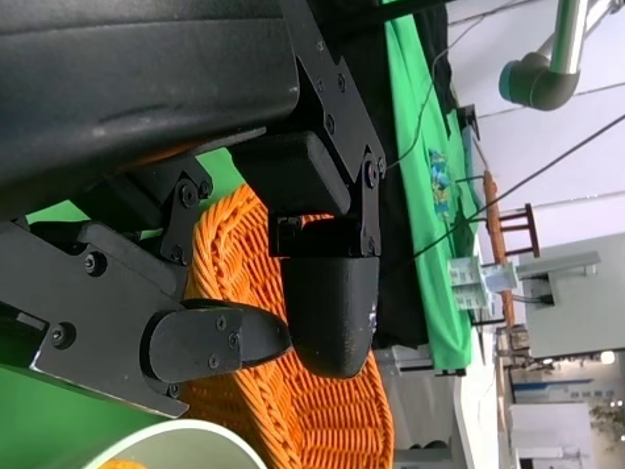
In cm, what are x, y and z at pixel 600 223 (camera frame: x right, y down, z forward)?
(108.3, -4.2, 194.0)

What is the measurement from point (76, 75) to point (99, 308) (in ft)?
0.135

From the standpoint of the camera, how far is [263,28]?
0.087 meters

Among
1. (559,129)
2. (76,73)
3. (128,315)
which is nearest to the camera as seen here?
(76,73)

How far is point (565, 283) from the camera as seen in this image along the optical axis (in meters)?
1.415

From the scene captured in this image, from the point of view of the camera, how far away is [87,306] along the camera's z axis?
8.4cm

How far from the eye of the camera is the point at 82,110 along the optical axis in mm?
61

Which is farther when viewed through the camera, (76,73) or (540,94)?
(540,94)

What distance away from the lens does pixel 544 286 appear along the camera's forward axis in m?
1.452

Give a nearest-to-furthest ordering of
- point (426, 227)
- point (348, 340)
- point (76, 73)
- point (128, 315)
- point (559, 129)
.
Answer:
point (76, 73)
point (128, 315)
point (348, 340)
point (426, 227)
point (559, 129)

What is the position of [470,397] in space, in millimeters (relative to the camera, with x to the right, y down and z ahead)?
(366, 377, 1189)

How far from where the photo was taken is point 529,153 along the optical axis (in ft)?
6.136

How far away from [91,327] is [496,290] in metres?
0.943

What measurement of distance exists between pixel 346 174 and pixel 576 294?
1.421 m

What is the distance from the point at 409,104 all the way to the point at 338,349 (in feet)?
2.547

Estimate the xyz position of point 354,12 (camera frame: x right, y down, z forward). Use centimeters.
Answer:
(6.2, -32.7, 77.5)

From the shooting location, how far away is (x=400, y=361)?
3.332ft

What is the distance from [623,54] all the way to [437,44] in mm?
845

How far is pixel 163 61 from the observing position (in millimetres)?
70

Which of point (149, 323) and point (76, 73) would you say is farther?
point (149, 323)

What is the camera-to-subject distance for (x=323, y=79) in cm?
11.5

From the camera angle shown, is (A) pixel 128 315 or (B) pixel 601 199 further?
(B) pixel 601 199
